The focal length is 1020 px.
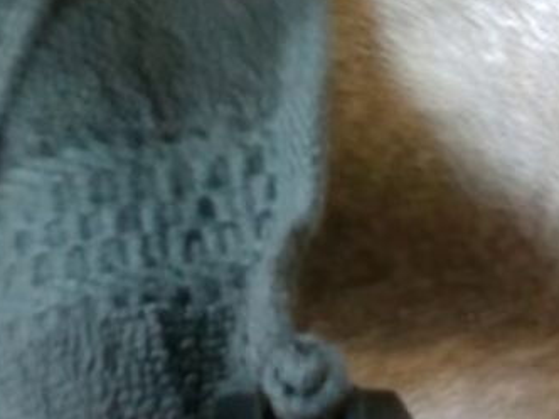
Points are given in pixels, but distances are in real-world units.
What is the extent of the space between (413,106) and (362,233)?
2.4cm

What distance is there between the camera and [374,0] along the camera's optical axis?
175 millimetres

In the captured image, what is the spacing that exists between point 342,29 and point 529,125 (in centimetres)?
3.6

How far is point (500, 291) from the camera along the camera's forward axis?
0.173 m

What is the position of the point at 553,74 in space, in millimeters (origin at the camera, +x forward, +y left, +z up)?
(165, -44, 22)

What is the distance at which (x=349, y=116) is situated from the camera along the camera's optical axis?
17.9 centimetres

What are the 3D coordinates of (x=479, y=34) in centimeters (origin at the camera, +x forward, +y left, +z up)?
(16.9, -3.3, 2.9)

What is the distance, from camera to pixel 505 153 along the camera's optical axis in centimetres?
17.0

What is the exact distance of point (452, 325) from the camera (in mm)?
177

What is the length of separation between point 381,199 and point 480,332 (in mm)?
28

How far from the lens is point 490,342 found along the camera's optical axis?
0.175 metres

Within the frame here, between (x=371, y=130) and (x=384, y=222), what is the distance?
0.054 ft

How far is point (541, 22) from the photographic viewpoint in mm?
165

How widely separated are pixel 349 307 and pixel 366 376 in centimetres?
1.3

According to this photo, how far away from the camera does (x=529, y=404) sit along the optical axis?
0.174 metres

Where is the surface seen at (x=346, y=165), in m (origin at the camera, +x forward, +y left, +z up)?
(0.180, -0.012, 0.008)

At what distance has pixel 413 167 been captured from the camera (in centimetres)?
17.6
